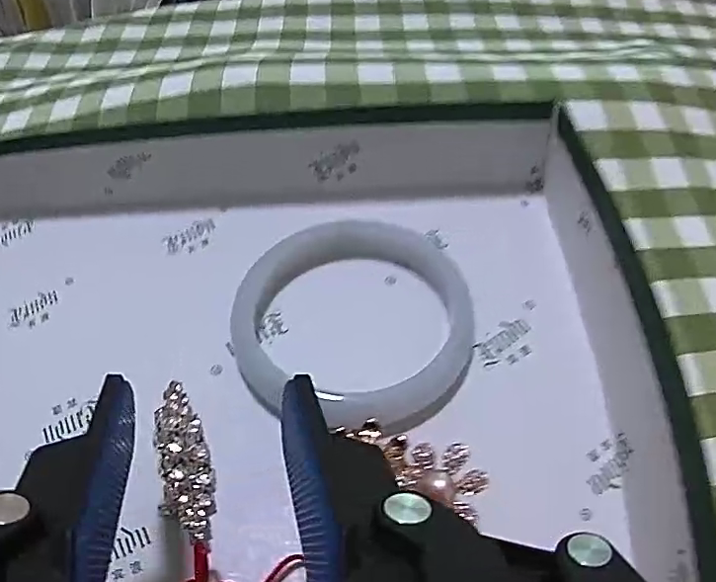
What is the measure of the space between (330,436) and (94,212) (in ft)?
0.49

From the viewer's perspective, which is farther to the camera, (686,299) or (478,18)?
(478,18)

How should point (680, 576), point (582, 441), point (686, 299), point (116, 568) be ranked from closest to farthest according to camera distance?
point (680, 576) < point (116, 568) < point (582, 441) < point (686, 299)

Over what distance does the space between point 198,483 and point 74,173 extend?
123 mm

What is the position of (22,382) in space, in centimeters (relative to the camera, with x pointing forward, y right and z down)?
(16.5, -10.1, 3.0)

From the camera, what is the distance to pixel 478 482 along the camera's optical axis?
0.15 m

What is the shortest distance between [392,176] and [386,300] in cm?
4.8

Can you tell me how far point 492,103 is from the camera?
19.2 cm

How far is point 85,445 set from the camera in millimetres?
91

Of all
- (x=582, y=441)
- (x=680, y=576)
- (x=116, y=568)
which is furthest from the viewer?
(x=582, y=441)

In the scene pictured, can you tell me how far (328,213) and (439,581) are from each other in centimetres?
15.3

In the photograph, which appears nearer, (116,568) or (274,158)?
(116,568)

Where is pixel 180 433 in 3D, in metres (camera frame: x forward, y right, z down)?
(0.153, -0.045, 0.038)

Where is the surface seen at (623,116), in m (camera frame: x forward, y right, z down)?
(0.233, 0.116, -0.069)

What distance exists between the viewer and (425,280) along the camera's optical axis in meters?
0.19

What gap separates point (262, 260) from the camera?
185mm

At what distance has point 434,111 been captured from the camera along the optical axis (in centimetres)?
19.2

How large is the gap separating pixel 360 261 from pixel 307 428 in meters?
0.10

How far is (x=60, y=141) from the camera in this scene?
19.1 cm

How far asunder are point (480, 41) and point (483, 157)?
155 mm

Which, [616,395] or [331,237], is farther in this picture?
[331,237]

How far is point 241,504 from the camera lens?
0.477 feet

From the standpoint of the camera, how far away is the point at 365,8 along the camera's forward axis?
0.34 meters
